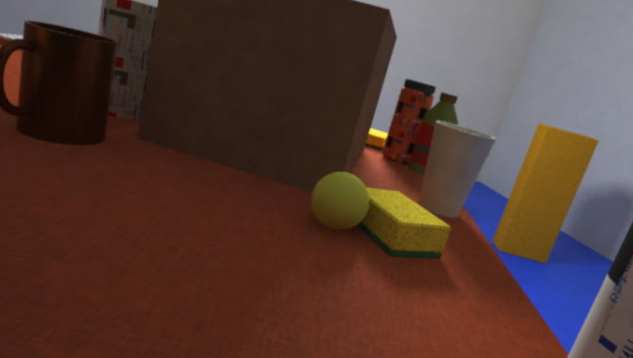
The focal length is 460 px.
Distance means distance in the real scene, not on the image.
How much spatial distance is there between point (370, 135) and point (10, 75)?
637 mm

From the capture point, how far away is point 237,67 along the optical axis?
0.538 metres

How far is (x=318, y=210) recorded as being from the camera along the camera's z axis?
43.5cm

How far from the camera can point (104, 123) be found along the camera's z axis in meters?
0.526

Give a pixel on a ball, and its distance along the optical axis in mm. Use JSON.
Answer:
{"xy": [340, 200], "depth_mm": 424}

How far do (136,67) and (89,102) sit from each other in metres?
0.172

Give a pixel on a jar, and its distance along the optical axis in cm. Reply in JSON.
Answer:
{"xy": [408, 121], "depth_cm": 84.7}

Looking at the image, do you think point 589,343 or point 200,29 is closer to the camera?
point 589,343

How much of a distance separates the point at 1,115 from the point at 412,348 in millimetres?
517

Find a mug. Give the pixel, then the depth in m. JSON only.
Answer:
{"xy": [59, 83], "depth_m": 0.472}

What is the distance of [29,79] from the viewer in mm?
473

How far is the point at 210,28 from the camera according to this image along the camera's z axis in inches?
21.04

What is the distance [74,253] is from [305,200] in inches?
10.40

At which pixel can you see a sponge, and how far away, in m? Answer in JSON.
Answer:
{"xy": [403, 226], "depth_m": 0.416}

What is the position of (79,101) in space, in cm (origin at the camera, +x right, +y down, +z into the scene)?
(-24.6, -8.1, 48.7)

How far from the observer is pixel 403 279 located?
15.07 inches

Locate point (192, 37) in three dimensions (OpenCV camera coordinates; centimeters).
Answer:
(-14.4, -16.4, 54.1)

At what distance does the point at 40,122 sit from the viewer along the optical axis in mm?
481

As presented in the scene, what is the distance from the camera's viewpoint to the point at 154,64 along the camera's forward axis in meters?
0.557
